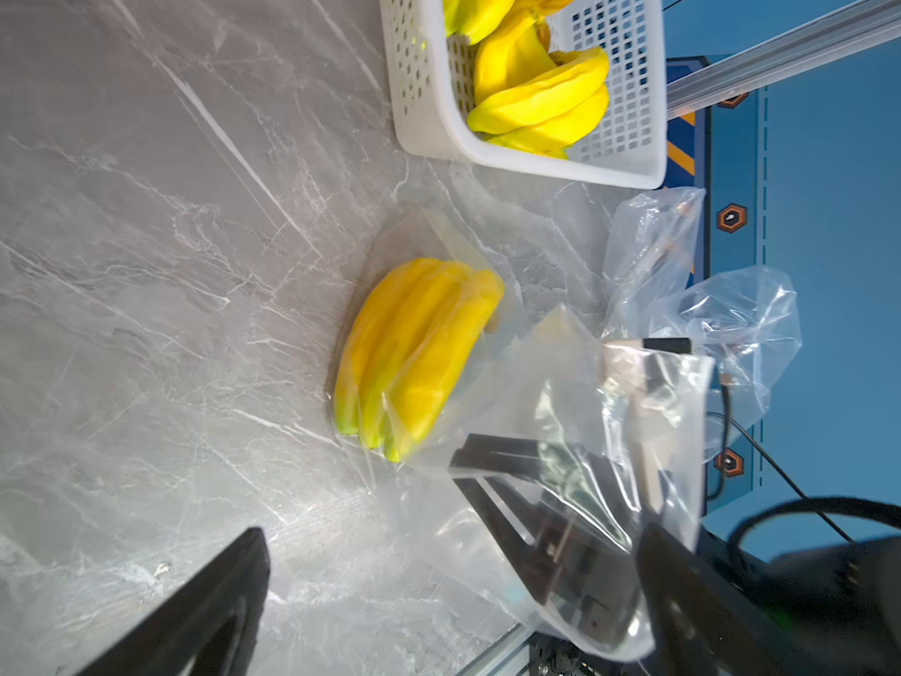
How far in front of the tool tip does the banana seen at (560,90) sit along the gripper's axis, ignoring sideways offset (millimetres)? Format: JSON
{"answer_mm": 322}
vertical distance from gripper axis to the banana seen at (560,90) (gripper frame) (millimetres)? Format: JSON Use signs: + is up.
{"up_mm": 115}
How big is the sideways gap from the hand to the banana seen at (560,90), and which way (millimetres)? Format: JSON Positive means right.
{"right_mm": 91}
